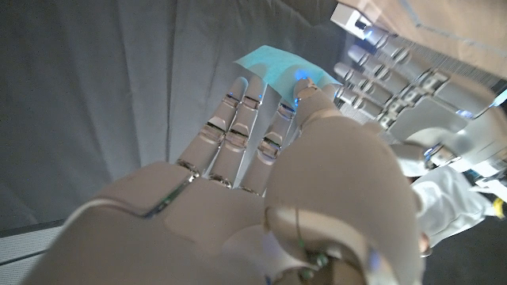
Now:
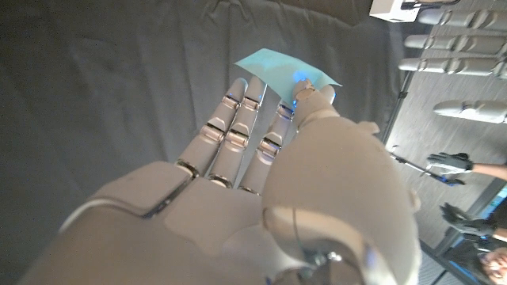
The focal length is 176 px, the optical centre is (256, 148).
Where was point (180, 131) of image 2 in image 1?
[116, 71]
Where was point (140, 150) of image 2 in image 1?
[61, 83]
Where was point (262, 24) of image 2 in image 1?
out of view
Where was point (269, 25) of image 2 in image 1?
out of view
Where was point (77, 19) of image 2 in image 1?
out of view
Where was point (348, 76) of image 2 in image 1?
hidden
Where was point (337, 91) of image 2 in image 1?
hidden
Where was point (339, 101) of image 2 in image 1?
hidden
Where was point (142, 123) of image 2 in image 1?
[62, 51]
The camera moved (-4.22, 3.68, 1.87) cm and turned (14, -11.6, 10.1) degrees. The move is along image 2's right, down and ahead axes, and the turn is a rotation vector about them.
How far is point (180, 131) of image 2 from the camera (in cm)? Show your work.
Match in image 1: (116, 71)
Lens distortion: small, but non-square pixels can throw off triangulation
Depth by eye ~ 44.0 cm
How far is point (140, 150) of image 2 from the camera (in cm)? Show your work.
Match in image 1: (61, 83)
Lens distortion: small
Without the rotation = (61, 83) rotated by (-14, 11.6, -10.1) degrees = (128, 160)
Parallax in x = 128 - 140 = -12 px
Pixels from centre = 128 - 256 = -128 px
Depth = (focal length * move right - pixels from centre * move ahead) / parallax = (176 * (-4.22) - (-128) * 1.87) / (-12) = (-742.72 - (-239.36)) / (-12) = -503.36 / (-12) = 41.9 cm
